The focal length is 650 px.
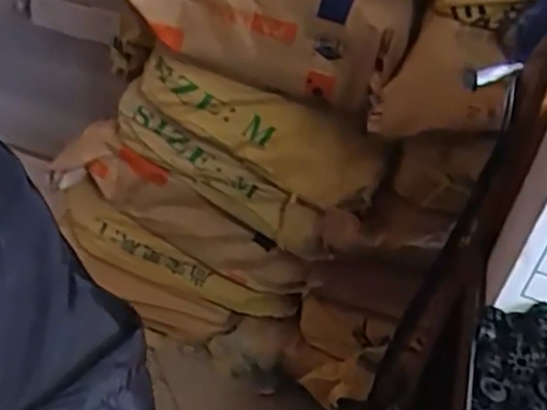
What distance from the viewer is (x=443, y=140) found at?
1.02 meters

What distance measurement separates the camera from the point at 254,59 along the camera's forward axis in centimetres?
104.1

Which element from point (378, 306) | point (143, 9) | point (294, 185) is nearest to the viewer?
point (143, 9)

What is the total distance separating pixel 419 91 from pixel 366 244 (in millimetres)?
281

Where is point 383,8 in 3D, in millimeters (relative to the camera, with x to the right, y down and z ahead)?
(158, -283, 943)

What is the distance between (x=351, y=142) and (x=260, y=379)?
59.8 centimetres

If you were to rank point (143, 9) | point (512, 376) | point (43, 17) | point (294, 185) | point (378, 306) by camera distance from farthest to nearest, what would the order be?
1. point (43, 17)
2. point (378, 306)
3. point (294, 185)
4. point (143, 9)
5. point (512, 376)

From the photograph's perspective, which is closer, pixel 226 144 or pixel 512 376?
pixel 512 376

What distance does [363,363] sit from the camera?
128.8cm

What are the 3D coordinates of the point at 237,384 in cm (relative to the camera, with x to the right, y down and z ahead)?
(-7.9, 39.4, 142.5)

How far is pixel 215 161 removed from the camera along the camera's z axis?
3.933 ft

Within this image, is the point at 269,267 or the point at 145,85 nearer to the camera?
the point at 145,85

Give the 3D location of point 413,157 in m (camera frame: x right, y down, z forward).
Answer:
(0.233, -0.080, 1.094)

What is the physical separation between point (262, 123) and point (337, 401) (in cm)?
53.8

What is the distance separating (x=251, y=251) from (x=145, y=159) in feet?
0.92

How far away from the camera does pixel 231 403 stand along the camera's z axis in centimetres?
140.8

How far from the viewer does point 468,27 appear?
3.203 feet

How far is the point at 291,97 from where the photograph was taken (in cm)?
107.2

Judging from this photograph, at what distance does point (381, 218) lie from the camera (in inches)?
44.07

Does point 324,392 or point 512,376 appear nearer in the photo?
point 512,376

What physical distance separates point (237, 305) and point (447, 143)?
1.985 feet

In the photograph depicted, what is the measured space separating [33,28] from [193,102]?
3.417ft

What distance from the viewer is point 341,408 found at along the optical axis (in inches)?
49.08
